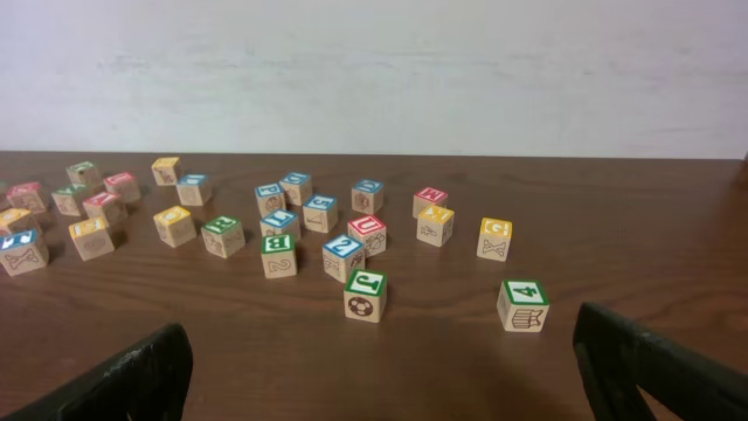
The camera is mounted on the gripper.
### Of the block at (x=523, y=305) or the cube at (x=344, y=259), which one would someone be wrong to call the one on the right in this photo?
the cube

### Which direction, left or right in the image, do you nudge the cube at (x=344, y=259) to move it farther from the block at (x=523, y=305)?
left

